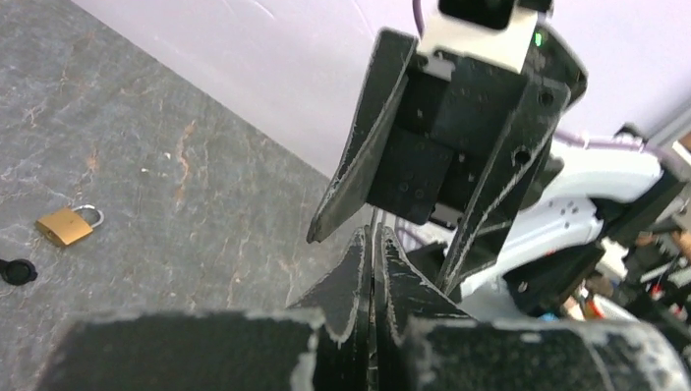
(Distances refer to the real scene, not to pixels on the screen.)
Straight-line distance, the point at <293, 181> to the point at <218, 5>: 12 inches.
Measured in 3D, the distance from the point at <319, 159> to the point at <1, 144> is 18 inches.
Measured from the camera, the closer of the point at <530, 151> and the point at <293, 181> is the point at <530, 151>.
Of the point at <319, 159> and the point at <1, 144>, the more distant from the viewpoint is the point at <319, 159>.
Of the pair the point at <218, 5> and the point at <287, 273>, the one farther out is the point at <218, 5>.
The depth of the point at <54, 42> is 24 inches.
